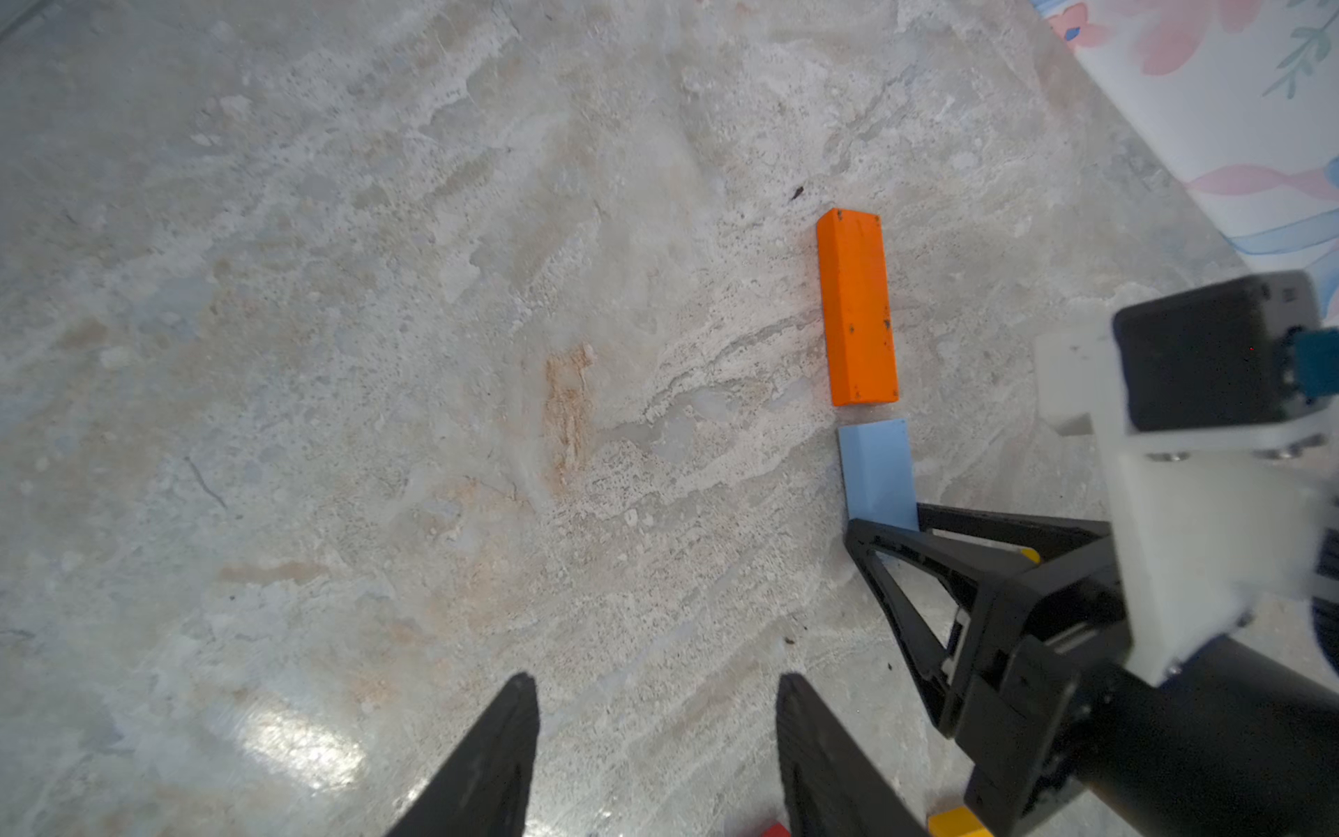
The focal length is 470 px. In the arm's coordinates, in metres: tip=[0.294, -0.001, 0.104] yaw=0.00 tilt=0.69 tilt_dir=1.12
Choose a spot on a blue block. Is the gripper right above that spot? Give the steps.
Blue block: at (877, 471)
Where the gripper would land: (580, 599)
Error right in the image ≈ 0.133 m
Error up in the image ≈ 0.047 m
Image right, in the arm's axes = (cos(yaw), sin(yaw)) = (cos(0.00), sin(0.00)) = (1.000, 0.000)
Image up, in the arm's axes = (-sin(yaw), cos(yaw)) = (0.000, 1.000)
Move = error right * image right + error up * image up = 0.133 * (1.000, 0.000) + 0.047 * (0.000, 1.000) = (0.133, 0.047) m
New position = tip + move = (0.294, -0.001) + (0.133, 0.047) = (0.427, 0.046) m
Length of the move = sqrt(0.133^2 + 0.047^2) = 0.141 m
Lined up (within 0.02 m)? 0.141 >= 0.02, so no
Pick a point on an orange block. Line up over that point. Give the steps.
Orange block: at (857, 308)
Where the gripper would land: (580, 599)
Error right in the image ≈ 0.126 m
Error up in the image ≈ 0.119 m
Image right, in the arm's axes = (cos(yaw), sin(yaw)) = (cos(0.00), sin(0.00)) = (1.000, 0.000)
Image up, in the arm's axes = (-sin(yaw), cos(yaw)) = (0.000, 1.000)
Move = error right * image right + error up * image up = 0.126 * (1.000, 0.000) + 0.119 * (0.000, 1.000) = (0.126, 0.119) m
New position = tip + move = (0.294, -0.001) + (0.126, 0.119) = (0.420, 0.118) m
Length of the move = sqrt(0.126^2 + 0.119^2) = 0.173 m
Lined up before moving (within 0.02 m)? 0.173 >= 0.02, so no
